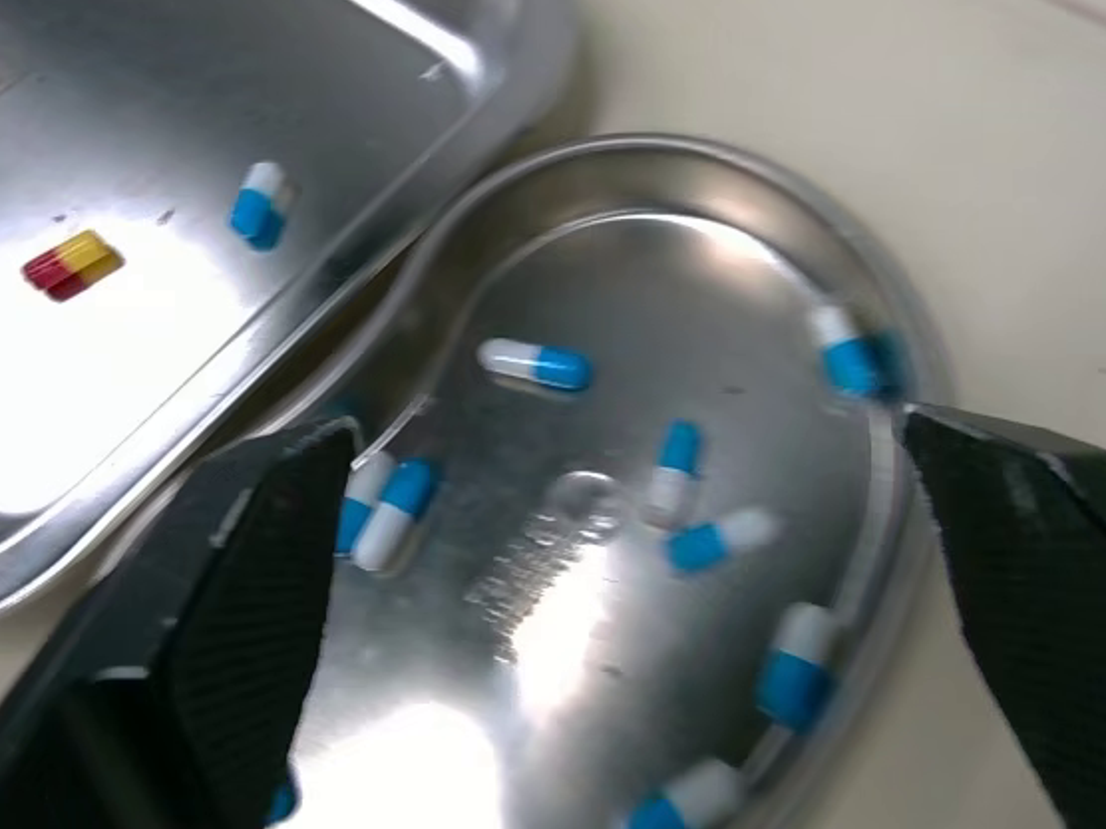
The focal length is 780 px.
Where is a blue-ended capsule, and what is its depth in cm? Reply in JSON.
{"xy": [792, 688], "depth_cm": 12.9}
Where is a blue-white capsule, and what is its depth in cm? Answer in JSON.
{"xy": [550, 366], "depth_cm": 15.9}
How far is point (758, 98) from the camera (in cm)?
18.1
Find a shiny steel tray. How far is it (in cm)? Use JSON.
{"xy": [116, 58], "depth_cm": 21.6}
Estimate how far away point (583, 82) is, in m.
0.190
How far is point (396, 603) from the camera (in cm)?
14.8
